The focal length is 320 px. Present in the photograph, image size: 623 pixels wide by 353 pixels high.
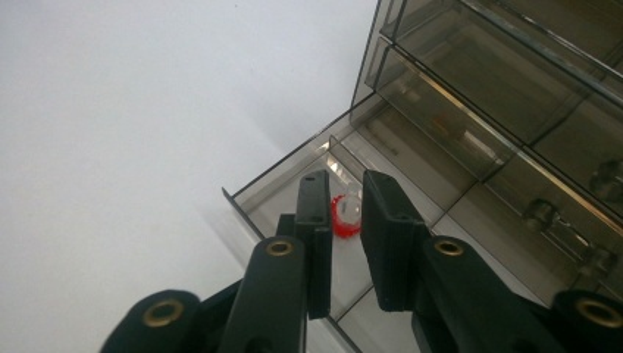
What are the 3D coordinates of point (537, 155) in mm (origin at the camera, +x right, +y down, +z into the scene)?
(86, -8, 120)

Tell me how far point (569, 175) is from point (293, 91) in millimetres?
155

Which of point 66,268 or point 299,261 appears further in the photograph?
point 66,268

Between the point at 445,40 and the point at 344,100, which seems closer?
the point at 445,40

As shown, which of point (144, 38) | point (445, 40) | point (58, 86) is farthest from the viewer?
point (144, 38)

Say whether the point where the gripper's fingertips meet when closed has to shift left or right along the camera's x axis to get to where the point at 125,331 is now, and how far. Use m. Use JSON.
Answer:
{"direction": "left", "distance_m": 0.039}

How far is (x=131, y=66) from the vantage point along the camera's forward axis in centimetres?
21.4

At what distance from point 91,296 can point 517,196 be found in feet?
0.66

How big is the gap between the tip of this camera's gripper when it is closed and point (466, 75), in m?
0.07

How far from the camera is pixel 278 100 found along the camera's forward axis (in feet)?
0.69

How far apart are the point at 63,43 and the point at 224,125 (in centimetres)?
13.4

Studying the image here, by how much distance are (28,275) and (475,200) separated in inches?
9.27

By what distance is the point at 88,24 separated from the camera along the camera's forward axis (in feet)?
0.75

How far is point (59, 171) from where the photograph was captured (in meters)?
0.18

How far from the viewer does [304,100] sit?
0.21 m

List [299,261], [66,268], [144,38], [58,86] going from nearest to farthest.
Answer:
[299,261] → [66,268] → [58,86] → [144,38]

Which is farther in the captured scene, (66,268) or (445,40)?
(66,268)

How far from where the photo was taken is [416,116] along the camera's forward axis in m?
0.16

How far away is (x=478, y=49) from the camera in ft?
0.38

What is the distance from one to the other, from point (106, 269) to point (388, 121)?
0.18 metres

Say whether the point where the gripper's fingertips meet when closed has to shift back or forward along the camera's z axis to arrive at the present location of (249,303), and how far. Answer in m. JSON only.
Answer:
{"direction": "back", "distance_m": 0.059}

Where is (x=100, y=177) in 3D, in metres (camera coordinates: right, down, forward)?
(-0.118, 0.001, 0.178)

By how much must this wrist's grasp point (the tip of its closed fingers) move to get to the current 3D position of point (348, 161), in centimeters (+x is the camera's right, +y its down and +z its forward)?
(1.4, -1.6, 7.9)

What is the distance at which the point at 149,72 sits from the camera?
0.698 ft

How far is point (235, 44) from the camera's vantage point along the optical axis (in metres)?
0.23

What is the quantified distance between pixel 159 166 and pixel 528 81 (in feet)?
0.59

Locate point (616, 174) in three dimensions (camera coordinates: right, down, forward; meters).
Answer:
(0.093, -0.001, 0.097)
